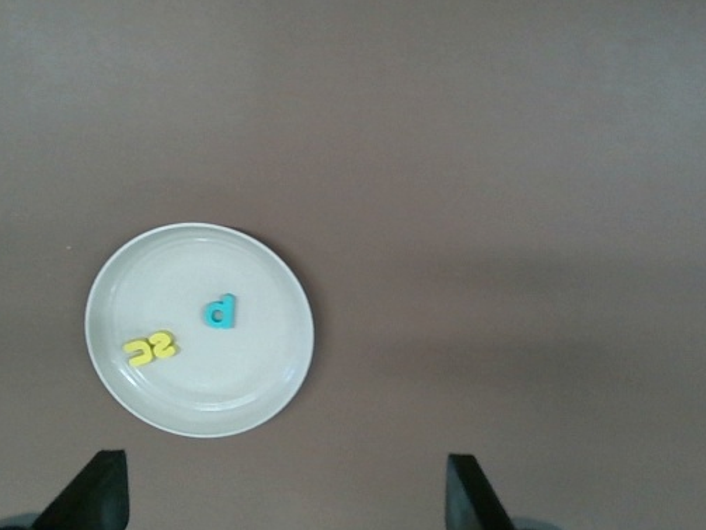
Prompt: I'd like to know the distance between pixel (411,80) and the beige plate at (281,352). Tell me briefly.
Response: Straight-line distance, pixel (411,80) to the beige plate at (281,352): 0.262 m.

Prompt: the depth at the beige plate at (281,352)? Use a full sentence.
Response: The camera is separated from the beige plate at (281,352) by 0.493 m.

Prompt: what's the real distance pixel (654,359) to pixel (341,338)
Use a full sentence.
Response: Pixel (654,359) and pixel (341,338) sit about 0.295 m from each other.

Prompt: Does pixel (654,359) sit beyond the 0.82 m mark from the camera? Write 1 for yes and 0 for no.
Response: 0

Prompt: Estimate the distance from the camera to pixel (120,297). Use a full sentence.
Response: The depth at pixel (120,297) is 0.474 m.

